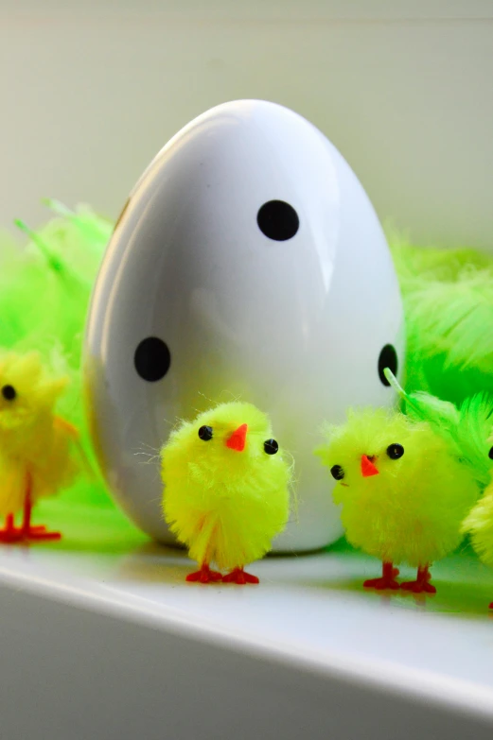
At its longest, the white ceramic egg measures roughly 3.8 inches.
Edge to edge, the chick's wire leg near 26,518 spans 0.3 inches.
The white ceramic egg measures 2.6 inches across.
